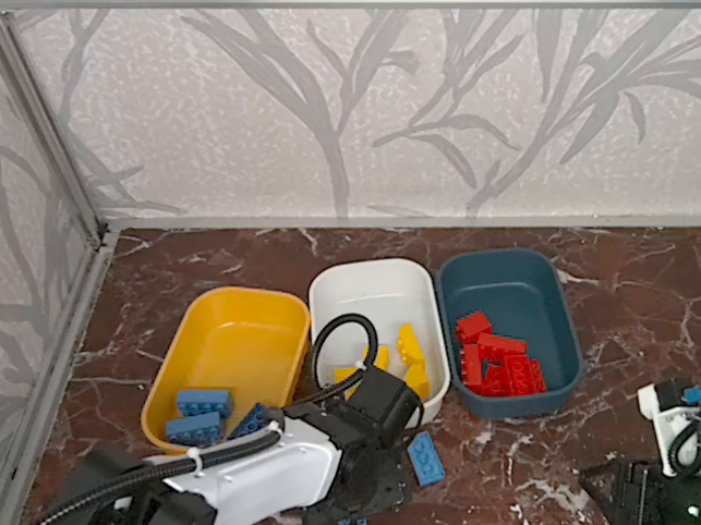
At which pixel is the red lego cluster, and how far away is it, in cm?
(494, 365), 103.8 cm
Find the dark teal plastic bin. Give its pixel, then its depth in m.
(526, 292), 1.136 m
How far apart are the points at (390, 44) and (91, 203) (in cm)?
53.3
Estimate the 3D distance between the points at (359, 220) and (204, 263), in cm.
24.6
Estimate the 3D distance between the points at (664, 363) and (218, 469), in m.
0.692
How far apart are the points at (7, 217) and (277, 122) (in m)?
0.376
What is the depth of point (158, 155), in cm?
117.0
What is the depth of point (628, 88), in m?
1.100
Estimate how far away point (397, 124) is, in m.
1.140
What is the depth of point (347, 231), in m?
1.233
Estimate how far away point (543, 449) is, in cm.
99.1
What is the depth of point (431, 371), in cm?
105.2
